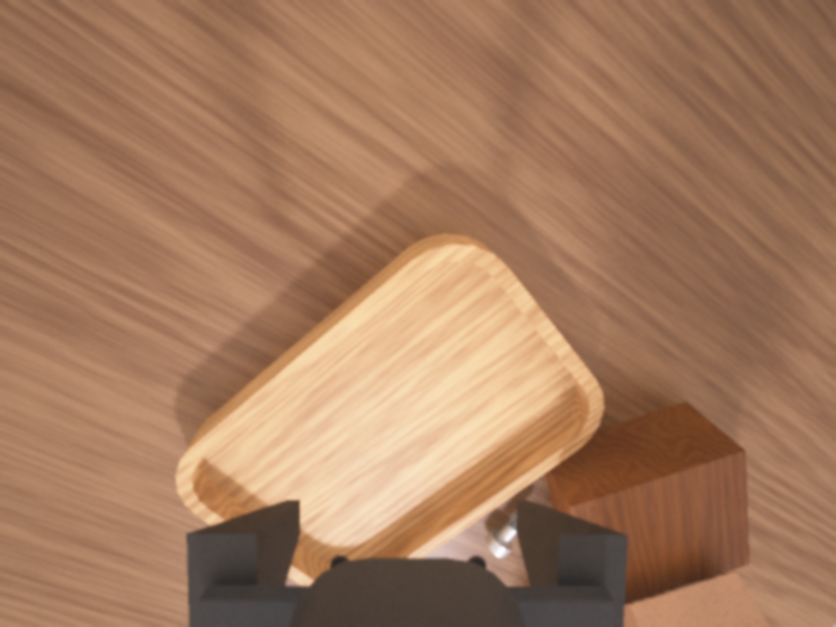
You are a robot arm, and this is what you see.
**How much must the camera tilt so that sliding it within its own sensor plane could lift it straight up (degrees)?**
68

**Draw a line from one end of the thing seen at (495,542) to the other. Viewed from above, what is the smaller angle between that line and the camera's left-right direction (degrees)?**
57

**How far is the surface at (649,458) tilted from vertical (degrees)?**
0

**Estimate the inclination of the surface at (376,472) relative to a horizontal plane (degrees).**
0

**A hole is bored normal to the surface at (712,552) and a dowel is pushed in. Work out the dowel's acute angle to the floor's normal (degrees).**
0

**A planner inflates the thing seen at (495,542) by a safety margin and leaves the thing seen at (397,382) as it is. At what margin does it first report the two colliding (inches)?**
1.0

